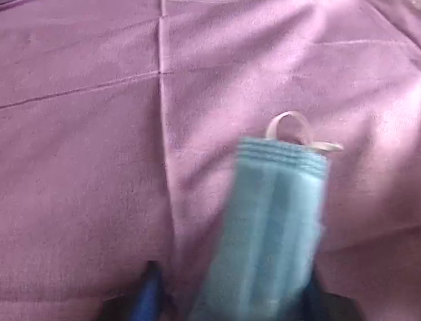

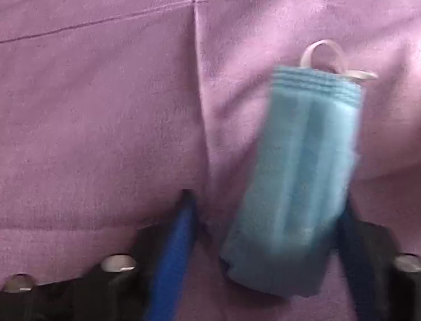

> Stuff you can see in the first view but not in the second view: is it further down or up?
up
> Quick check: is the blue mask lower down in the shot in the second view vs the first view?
no
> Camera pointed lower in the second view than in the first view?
yes
